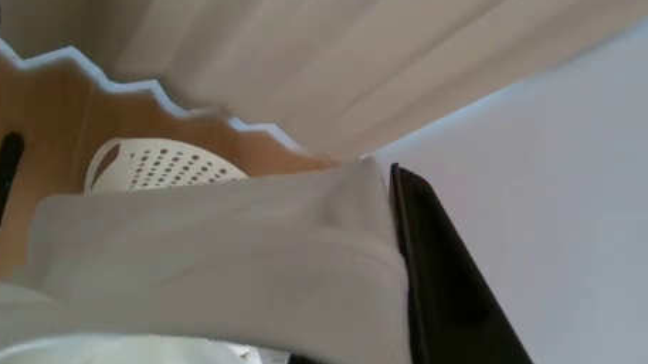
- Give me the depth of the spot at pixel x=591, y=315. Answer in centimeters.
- 85.7 centimeters
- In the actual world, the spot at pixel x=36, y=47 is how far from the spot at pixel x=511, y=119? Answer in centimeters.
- 116.6 centimeters
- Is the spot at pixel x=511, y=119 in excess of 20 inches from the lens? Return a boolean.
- true
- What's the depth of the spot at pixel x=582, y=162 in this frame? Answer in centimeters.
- 94.8 centimeters
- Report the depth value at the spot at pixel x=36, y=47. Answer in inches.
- 46.0 inches
